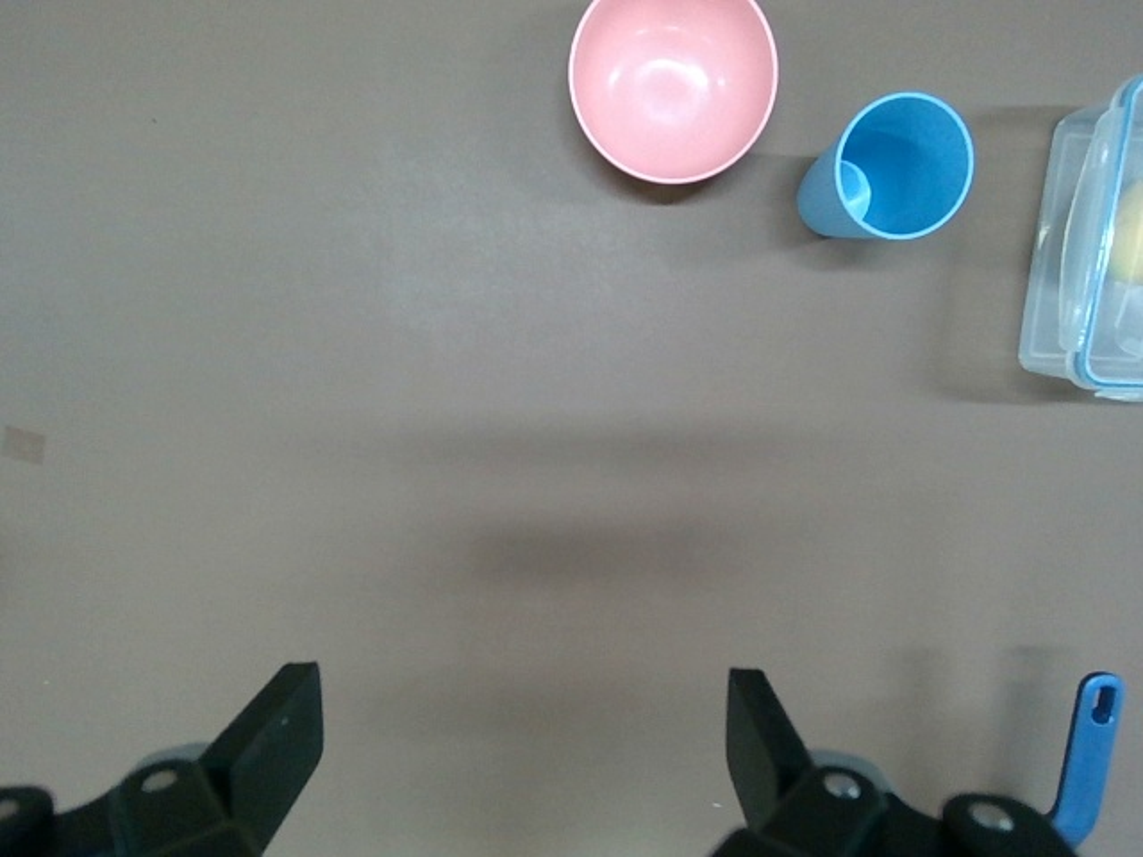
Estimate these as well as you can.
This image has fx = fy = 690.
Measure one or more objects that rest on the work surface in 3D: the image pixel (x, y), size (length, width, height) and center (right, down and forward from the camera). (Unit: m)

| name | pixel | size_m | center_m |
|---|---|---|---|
| blue plastic cup | [902, 166] | [0.084, 0.082, 0.103] | [0.196, -0.164, 0.456] |

